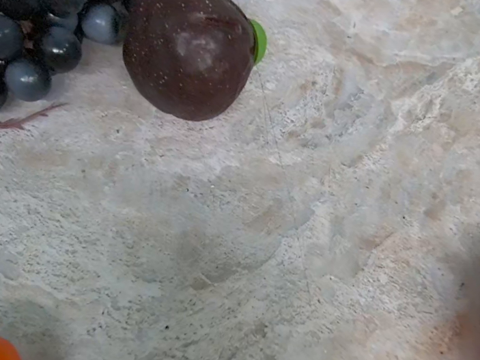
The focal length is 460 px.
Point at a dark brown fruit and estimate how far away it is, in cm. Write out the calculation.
Position in the image: (190, 48)
Endpoints: (140, 94), (230, 1)
Size in pixels = √((230 - 140)² + (94 - 1)²) = 129 px
Physical size ≈ 5.8 cm
Depth = focal length × physical size / size in pixels = 460 × 5.8 / 129 = 20.7 cm
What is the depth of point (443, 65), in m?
0.304
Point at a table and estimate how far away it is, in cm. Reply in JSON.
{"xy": [358, 130], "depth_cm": 26.9}
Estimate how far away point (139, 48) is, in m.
0.205
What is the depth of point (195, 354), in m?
0.203
